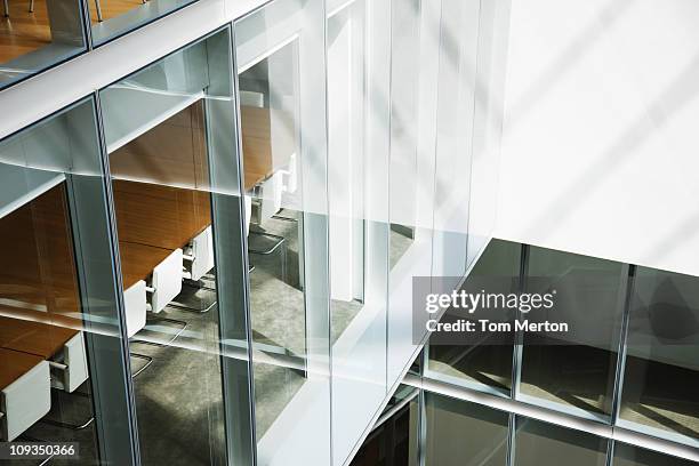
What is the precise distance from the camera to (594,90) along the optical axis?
351 inches

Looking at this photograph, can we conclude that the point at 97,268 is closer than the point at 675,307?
Yes

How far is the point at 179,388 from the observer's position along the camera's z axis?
4.55 meters

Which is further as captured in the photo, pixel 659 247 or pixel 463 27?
pixel 659 247

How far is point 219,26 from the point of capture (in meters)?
4.18

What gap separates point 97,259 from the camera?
3.69m

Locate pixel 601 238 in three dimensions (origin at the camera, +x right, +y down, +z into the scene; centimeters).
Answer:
(254, 5, 949)

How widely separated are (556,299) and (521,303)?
0.46 metres

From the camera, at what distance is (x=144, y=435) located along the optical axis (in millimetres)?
4305

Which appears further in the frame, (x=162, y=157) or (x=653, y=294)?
(x=653, y=294)

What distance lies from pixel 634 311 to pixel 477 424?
242 cm

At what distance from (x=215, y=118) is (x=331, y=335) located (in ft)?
7.05

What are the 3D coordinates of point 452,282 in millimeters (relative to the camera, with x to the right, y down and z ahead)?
(963, 463, 8766)

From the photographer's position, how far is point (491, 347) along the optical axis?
12.2 meters

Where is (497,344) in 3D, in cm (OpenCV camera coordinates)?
(192, 144, 1220)

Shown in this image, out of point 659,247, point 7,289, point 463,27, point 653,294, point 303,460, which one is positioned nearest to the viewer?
point 7,289

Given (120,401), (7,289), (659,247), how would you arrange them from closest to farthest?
(7,289)
(120,401)
(659,247)

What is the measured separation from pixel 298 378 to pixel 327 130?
5.06 ft

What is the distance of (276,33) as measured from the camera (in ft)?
16.1

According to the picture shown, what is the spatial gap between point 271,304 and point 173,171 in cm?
136

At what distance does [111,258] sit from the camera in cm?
369

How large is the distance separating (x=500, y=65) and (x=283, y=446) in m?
4.80

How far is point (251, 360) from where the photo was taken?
4945mm
